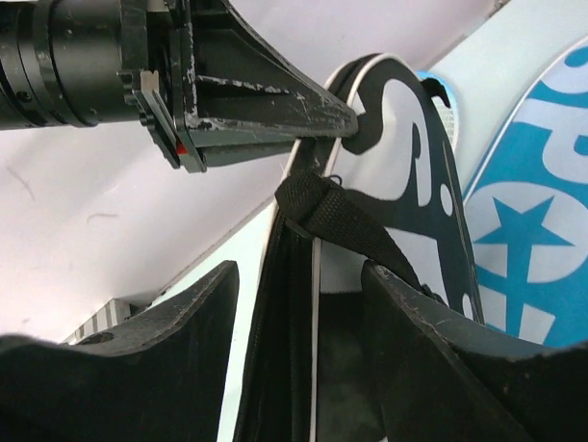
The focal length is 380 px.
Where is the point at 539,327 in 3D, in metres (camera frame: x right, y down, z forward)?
(0.190, 0.083, 0.283)

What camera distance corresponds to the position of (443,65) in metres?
0.466

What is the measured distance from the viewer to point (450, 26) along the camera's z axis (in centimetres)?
50.1

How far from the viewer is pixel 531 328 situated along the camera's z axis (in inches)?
11.25

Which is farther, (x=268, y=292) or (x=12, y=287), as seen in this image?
(x=12, y=287)

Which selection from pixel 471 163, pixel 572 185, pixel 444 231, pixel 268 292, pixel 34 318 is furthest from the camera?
pixel 34 318

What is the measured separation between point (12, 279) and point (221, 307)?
520 millimetres

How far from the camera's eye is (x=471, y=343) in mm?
67

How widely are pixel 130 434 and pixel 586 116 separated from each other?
1.383 feet

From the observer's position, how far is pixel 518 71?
401 mm

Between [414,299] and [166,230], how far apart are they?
49.4 centimetres

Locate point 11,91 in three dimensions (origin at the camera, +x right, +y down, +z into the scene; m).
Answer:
(-0.127, -0.058, 0.170)

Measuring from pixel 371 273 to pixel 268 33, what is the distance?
0.376 meters

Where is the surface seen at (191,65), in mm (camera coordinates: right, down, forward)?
(-46, -69, 168)

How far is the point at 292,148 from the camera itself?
197 millimetres

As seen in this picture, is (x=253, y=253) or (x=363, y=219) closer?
(x=363, y=219)

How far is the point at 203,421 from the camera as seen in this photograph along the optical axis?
0.096m

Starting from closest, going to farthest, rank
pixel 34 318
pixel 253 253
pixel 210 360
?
pixel 210 360 < pixel 253 253 < pixel 34 318

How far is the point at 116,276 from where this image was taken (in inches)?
22.30

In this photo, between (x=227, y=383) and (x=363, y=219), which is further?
(x=227, y=383)

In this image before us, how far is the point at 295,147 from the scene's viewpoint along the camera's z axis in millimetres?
183

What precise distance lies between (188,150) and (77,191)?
342mm

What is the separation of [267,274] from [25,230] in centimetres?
44.2
